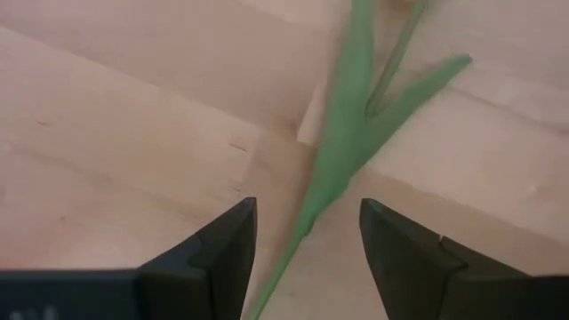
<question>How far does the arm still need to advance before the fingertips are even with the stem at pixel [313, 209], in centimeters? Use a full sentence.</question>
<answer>The along-axis distance from the fingertips to the stem at pixel [313, 209] works out to 1.8 centimeters.</answer>
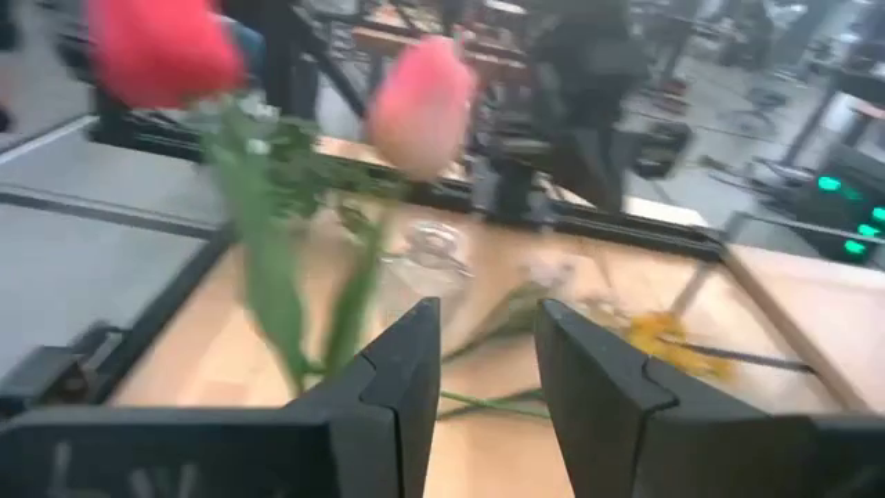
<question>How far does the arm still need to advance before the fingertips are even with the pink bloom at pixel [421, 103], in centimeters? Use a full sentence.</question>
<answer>The along-axis distance from the fingertips to the pink bloom at pixel [421, 103] works out to 5.6 centimeters.</answer>
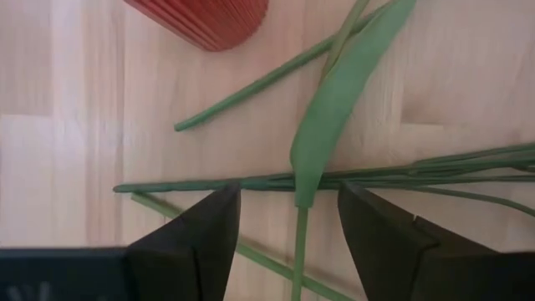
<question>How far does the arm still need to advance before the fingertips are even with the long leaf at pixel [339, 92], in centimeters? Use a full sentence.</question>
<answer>The along-axis distance from the fingertips to the long leaf at pixel [339, 92] works out to 1.8 centimeters.</answer>
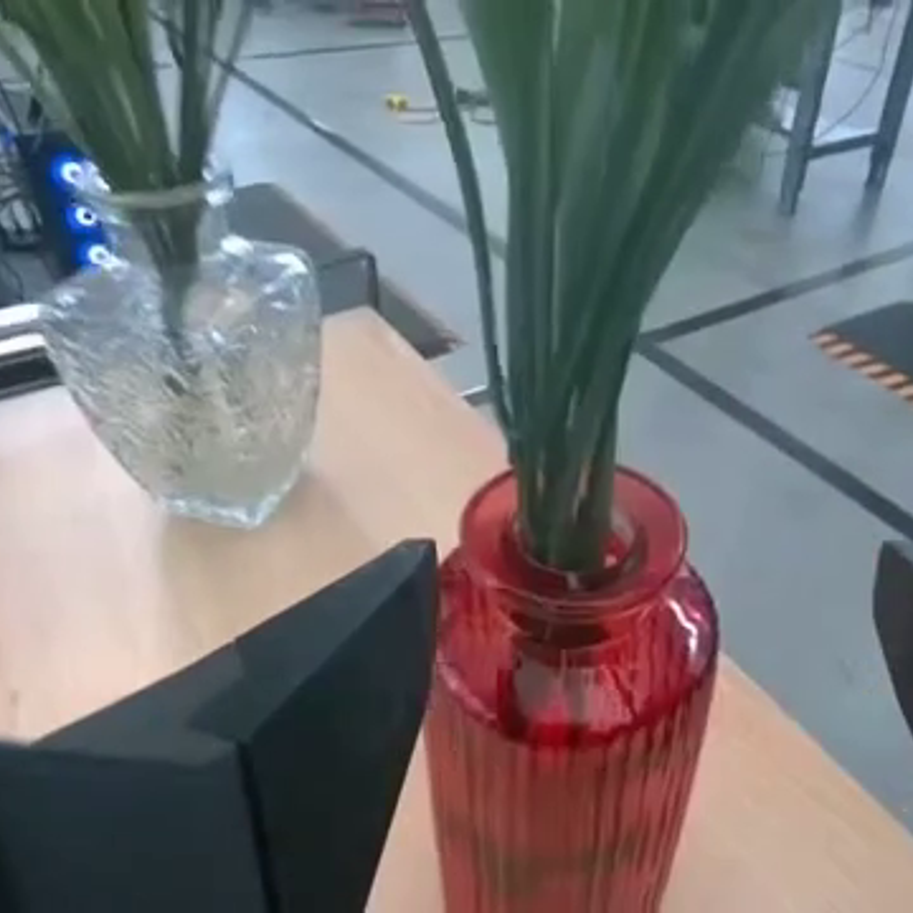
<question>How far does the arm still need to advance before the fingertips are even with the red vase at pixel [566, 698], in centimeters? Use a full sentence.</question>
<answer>The along-axis distance from the fingertips to the red vase at pixel [566, 698] works out to 0.9 centimeters.</answer>
